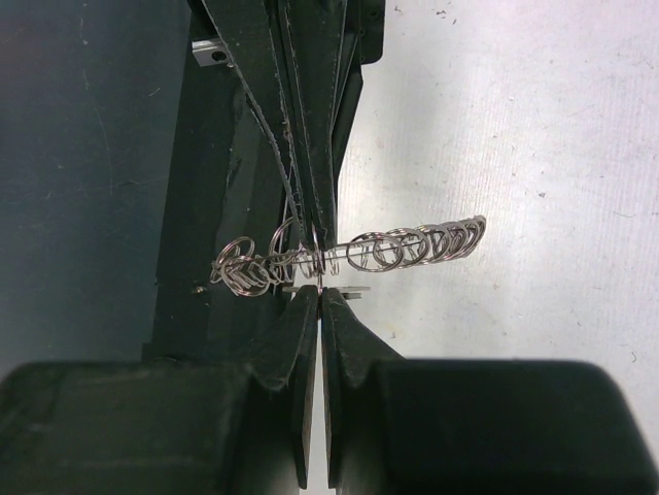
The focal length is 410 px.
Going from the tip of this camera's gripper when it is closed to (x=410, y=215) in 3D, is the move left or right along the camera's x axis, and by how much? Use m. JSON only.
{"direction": "right", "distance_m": 0.083}

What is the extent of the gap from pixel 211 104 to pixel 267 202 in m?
0.126

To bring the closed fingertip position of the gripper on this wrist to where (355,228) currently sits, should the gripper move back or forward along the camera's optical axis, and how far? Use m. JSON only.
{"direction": "forward", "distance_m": 0.255}

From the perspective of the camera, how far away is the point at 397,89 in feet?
1.308

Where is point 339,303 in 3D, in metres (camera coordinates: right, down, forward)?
(0.004, 0.018, 0.124)

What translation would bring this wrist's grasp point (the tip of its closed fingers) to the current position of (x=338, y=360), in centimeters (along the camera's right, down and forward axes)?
(0.5, 0.4, -6.8)

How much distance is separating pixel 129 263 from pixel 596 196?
48.1 centimetres

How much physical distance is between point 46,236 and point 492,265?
1.646 feet

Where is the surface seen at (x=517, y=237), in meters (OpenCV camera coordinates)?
(0.175, -0.008, 0.373)

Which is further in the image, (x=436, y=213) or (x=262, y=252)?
(x=262, y=252)

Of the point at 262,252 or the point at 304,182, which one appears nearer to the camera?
the point at 304,182

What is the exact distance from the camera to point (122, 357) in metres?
0.458

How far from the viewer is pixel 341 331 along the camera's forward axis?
99 mm

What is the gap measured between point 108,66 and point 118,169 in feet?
0.401

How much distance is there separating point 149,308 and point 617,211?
1.564ft

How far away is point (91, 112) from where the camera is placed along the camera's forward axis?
470mm

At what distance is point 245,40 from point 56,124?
48.0 centimetres

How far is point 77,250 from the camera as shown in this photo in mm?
472

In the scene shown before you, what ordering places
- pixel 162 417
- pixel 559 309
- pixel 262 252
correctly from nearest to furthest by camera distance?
pixel 162 417, pixel 559 309, pixel 262 252

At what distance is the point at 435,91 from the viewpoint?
0.391 m

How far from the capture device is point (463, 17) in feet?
1.269

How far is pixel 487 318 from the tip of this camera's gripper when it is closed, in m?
0.277

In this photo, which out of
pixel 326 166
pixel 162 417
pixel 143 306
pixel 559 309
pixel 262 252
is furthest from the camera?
pixel 143 306

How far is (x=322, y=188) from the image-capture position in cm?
13.7

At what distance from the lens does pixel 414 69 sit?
15.57 inches

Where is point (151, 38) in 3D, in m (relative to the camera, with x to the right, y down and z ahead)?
(-0.200, -0.236, 0.457)
